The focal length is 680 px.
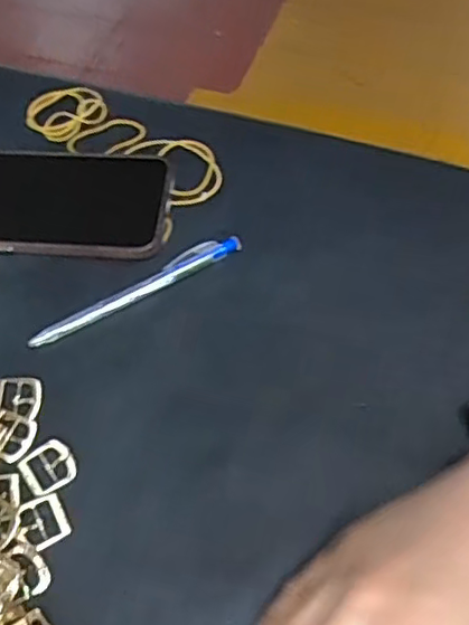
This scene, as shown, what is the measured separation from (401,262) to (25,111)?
0.958 ft

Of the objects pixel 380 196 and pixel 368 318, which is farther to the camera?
pixel 380 196

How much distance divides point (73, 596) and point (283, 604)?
0.103 metres

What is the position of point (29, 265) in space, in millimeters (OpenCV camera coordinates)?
(-130, -29, 429)

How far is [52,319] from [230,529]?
0.164 meters

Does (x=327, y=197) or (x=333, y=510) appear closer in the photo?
(x=333, y=510)

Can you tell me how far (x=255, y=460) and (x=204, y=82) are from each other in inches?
63.93

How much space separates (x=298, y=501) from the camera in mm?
346

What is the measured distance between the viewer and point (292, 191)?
1.498 ft

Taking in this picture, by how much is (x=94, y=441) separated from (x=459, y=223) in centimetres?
26.3

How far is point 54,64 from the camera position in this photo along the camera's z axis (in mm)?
1695

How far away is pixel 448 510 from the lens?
0.304 metres

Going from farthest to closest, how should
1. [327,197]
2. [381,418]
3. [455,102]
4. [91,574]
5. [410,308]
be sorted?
[455,102] → [327,197] → [410,308] → [381,418] → [91,574]

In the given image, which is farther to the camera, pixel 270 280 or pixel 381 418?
pixel 270 280

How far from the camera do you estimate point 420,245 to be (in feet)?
1.436

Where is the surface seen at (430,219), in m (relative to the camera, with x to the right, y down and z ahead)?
(0.124, -0.058, 0.447)

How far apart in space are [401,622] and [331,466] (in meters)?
0.100

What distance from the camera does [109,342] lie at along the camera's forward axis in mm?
393

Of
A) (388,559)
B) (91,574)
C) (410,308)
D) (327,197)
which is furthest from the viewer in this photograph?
(327,197)

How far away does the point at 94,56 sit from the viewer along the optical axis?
176.7cm

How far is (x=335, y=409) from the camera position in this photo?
374 millimetres

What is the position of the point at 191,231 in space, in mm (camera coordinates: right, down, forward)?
(-28, -50, 438)

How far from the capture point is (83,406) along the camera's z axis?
37.5 centimetres
